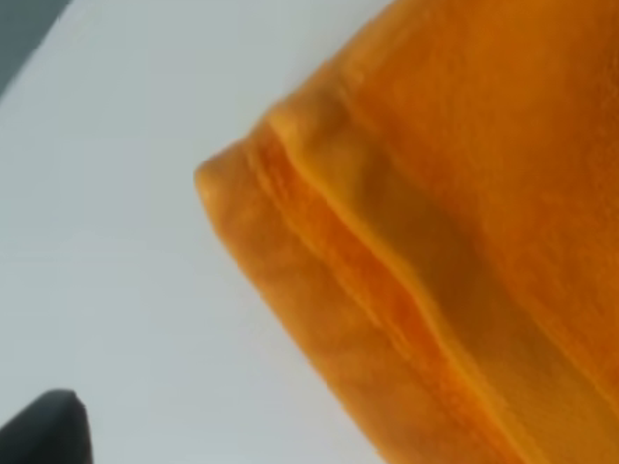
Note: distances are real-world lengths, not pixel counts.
Prompt: Judging from the image, how far is the spot at pixel column 372, row 6 from the spot at pixel column 199, row 387?
Response: 11.7 centimetres

Prompt: From the camera, how far is the spot at pixel column 11, row 288?
Response: 27.6 centimetres

Prompt: Along the viewing direction, how far away is the spot at pixel column 275, row 336?
Response: 23.2 centimetres

Prompt: How far back from the lens is the spot at pixel column 199, row 387?
Response: 24.0 centimetres

Prompt: Is it the case that the spot at pixel column 91, row 146 lies farther from the camera than the spot at pixel column 372, row 6? Reply YES or NO.
Response: YES

Prompt: What's farther from the viewpoint: the spot at pixel column 63, row 326 or the spot at pixel column 278, row 436?
Response: the spot at pixel column 63, row 326

